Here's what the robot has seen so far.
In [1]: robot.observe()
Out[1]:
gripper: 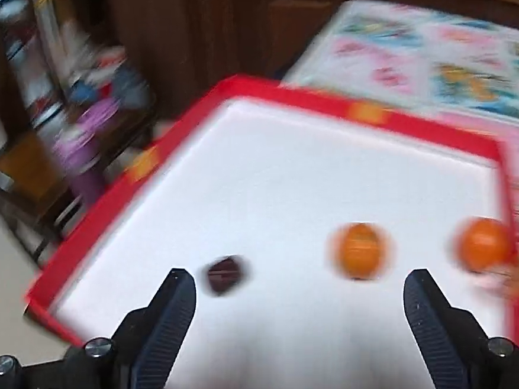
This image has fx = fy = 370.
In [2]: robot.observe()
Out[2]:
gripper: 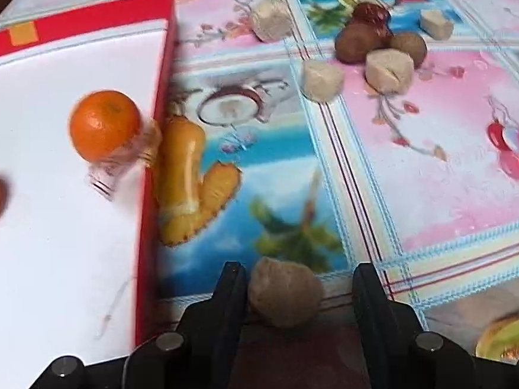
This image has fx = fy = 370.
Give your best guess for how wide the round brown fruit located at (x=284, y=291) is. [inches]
Somewhere near 1.0 inches.

